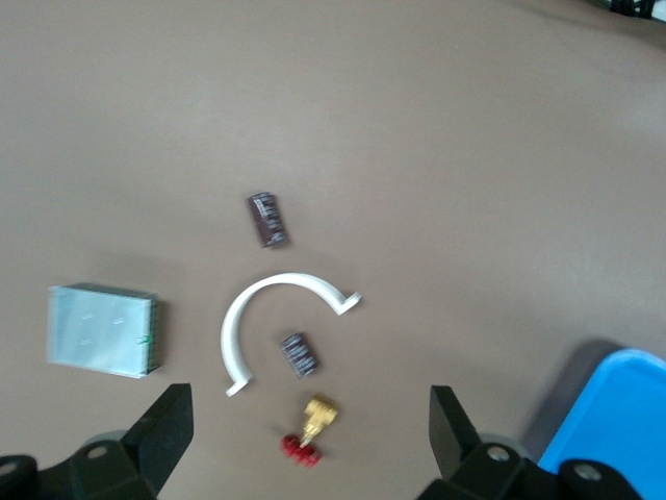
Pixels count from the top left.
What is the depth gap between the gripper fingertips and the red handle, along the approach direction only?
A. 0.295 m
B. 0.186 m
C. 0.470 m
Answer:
A.
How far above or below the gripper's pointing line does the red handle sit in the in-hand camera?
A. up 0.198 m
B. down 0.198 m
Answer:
B.
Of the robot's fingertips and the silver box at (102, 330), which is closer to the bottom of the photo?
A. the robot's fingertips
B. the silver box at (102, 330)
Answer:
A.
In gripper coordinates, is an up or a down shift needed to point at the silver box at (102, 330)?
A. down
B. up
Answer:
A.
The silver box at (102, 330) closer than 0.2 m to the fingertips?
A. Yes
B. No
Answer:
B.
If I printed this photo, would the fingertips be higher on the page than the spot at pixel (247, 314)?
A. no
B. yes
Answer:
A.
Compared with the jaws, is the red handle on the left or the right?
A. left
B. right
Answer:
A.
